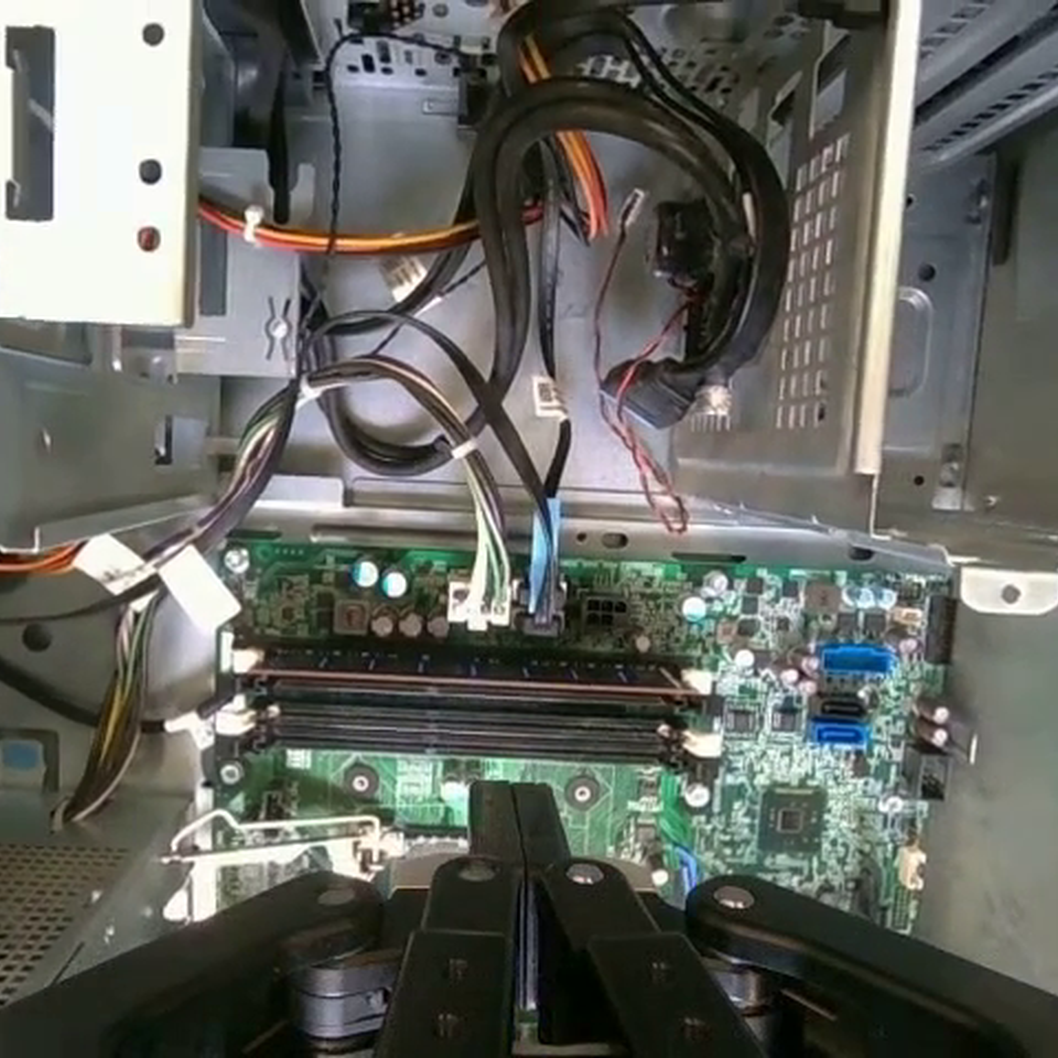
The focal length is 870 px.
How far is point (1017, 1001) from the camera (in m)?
0.083
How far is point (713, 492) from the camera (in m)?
0.251
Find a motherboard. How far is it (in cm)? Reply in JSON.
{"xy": [721, 717], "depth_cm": 29.2}
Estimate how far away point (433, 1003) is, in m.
0.079
